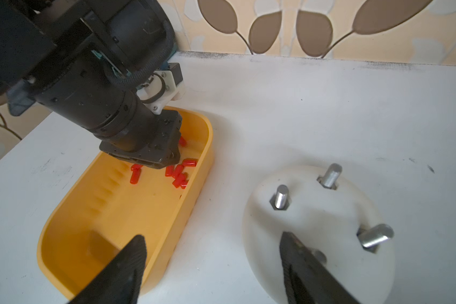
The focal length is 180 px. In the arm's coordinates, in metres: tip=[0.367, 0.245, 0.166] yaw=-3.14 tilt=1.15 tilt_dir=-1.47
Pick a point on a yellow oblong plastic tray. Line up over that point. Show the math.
Yellow oblong plastic tray: at (108, 210)
Where the gripper would land: (238, 274)
Offset right in the picture ≈ -0.208 m
Offset up in the picture ≈ 0.083 m
Picture right, in the arm's axes = (cos(yaw), sin(yaw)) = (cos(-3.14), sin(-3.14)) = (-1.000, -0.002)
Picture up, in the arm's axes = (-sin(yaw), cos(yaw)) = (0.002, -1.000)
Move = offset right × picture right + offset up × picture up = -0.208 × (-1.000, -0.002) + 0.083 × (0.002, -1.000) = (0.208, -0.083) m
Goal = tip + move = (0.367, 0.245) + (0.208, -0.083) = (0.575, 0.162) m
Distance to move = √(0.208² + (-0.083)²) = 0.224 m
Lined up to begin with (within 0.02 m)? 0.224 ≥ 0.02, so no
